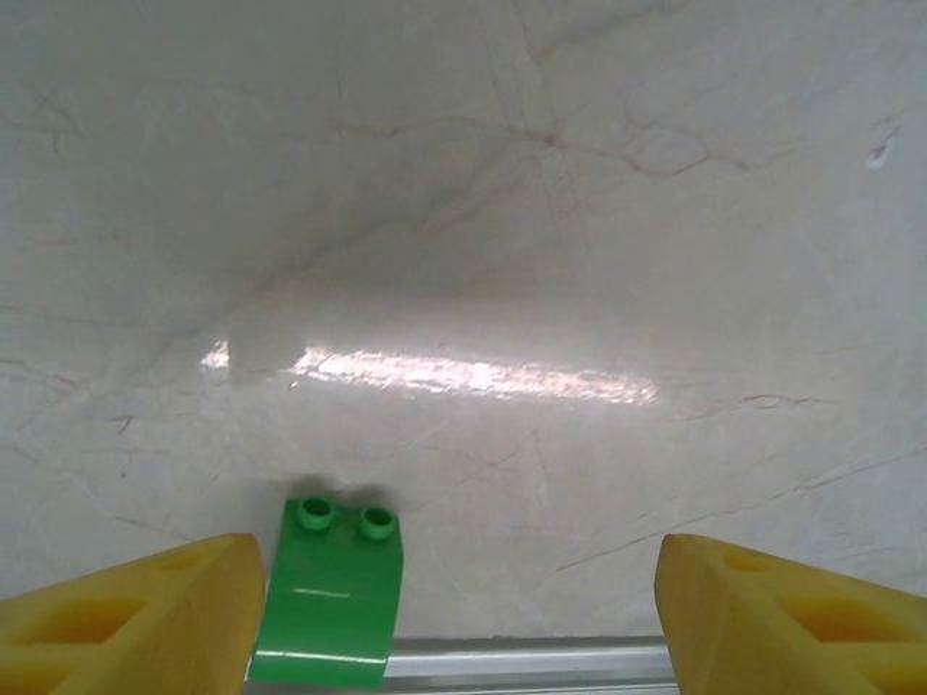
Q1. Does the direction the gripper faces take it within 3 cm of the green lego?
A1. no

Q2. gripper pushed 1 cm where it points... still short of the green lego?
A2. yes

